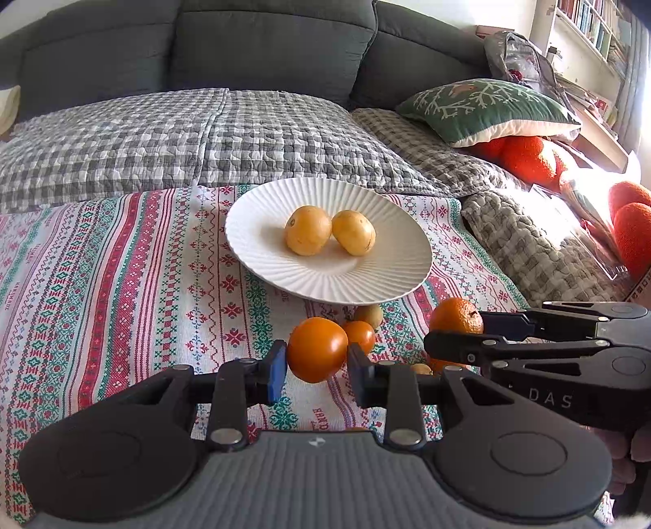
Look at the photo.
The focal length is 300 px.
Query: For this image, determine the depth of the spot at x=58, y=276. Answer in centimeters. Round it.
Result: Around 24 cm.
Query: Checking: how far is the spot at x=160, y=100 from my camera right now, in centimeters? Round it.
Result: That's 57 cm.
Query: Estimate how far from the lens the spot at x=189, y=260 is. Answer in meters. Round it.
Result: Looks like 0.28 m.
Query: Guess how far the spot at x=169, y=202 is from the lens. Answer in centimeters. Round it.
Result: I'd estimate 34 cm.
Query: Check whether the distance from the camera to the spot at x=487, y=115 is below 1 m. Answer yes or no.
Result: Yes
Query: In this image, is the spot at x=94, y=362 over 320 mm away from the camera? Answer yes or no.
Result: No
